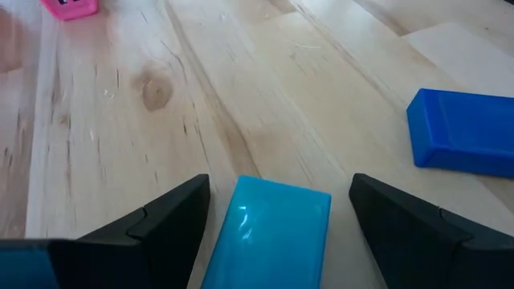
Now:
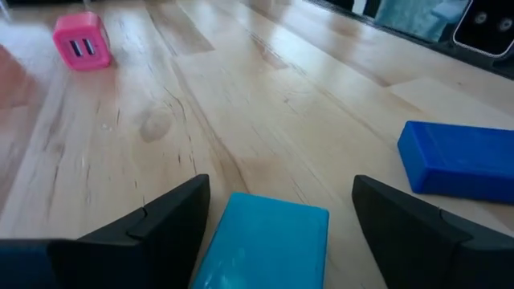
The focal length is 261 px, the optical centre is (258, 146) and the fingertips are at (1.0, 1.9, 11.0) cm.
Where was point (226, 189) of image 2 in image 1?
[232, 163]
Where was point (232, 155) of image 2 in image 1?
[237, 124]
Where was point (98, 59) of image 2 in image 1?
[84, 6]
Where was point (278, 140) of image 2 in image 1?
[284, 107]
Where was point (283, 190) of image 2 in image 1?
[288, 162]
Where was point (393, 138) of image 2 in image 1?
[403, 102]
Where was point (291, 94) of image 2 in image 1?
[298, 47]
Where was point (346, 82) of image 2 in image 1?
[359, 29]
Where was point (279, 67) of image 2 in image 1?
[285, 11]
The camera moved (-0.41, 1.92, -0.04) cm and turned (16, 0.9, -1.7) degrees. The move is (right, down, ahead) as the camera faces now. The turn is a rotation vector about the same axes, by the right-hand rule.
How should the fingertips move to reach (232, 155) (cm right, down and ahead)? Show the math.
In image 1: (237, 124)
Lens distortion: small
With the camera's turn undone = (237, 124) rotated by (-16, -0.9, 1.7) degrees = (232, 197)
Parallax in y = 197 - 155 = 42 px
Pixels from centre = 197 - 146 = 51 px
Depth = (focal length * move down - pixels from centre * move ahead) / parallax = (261 * 1.92 - 51 * (-0.04)) / 42 = (501.12 - (-2.04)) / 42 = 503.16 / 42 = 12.0 cm
Right of the camera = (x - centre x) * depth / focal length = (232 - 258) * 12.0 / 261 = -1.2 cm
Down from the camera = (y - centre y) * depth / focal length = (155 - 146) * 12.0 / 261 = 0.4 cm
From the fingertips = (right, down, depth) - fingertips = (-1.2, 0.4, 12.0) - (1.0, 1.9, 11.0) = (-2.2, -1.5, 1.0) cm
Is that point where the fingertips would close? maybe
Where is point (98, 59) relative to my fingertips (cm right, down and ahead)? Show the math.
In image 1: (84, 6)
Lens distortion: small
With the camera's turn undone = (84, 6) rotated by (-16, -0.9, 1.7) degrees = (99, 84)
Parallax in y = 84 - 59 = 25 px
Pixels from centre = 84 - 146 = -62 px
Depth = (focal length * move down - pixels from centre * move ahead) / parallax = (261 * 1.92 - (-62) * (-0.04)) / 25 = (501.12 - 2.48) / 25 = 498.64 / 25 = 19.9 cm
Right of the camera = (x - centre x) * depth / focal length = (98 - 258) * 19.9 / 261 = -12.2 cm
Down from the camera = (y - centre y) * depth / focal length = (59 - 146) * 19.9 / 261 = -6.6 cm
From the fingertips = (right, down, depth) - fingertips = (-12.2, -6.6, 19.9) - (1.0, 1.9, 11.0) = (-13.2, -8.5, 8.9) cm
Is that point where the fingertips would close? no
